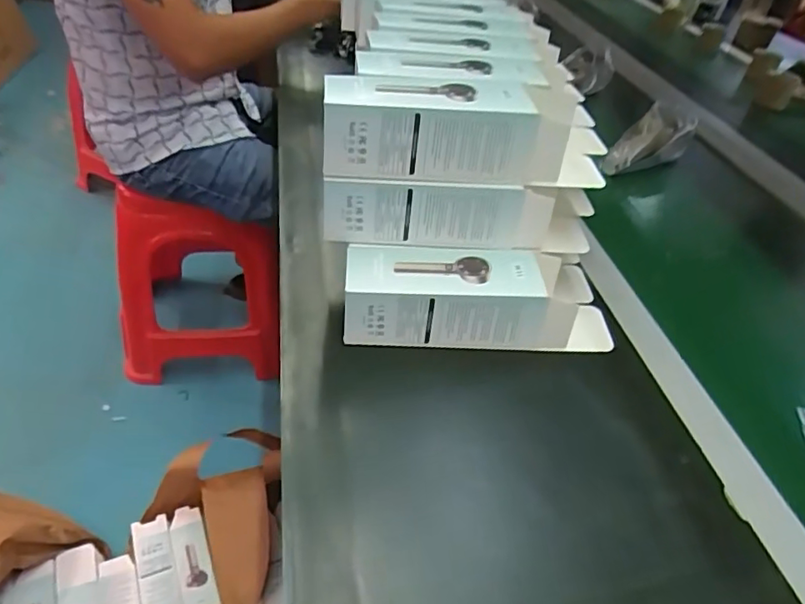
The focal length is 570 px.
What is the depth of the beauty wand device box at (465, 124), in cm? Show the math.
Edge pixels: (322, 125), (570, 136)
Actual span ~ 19.9 cm
Apparent span = sqrt((570 - 322)**2 + (136 - 125)**2) = 248 px
Depth = focal length * actual span / apparent span = 570 * 19.9 / 248 = 45.7 cm
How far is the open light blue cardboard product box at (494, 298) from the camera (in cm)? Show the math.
Edge pixels: (344, 302), (601, 312)
Actual span ~ 21.8 cm
Apparent span = sqrt((601 - 344)**2 + (312 - 302)**2) = 257 px
Depth = focal length * actual span / apparent span = 570 * 21.8 / 257 = 48.4 cm
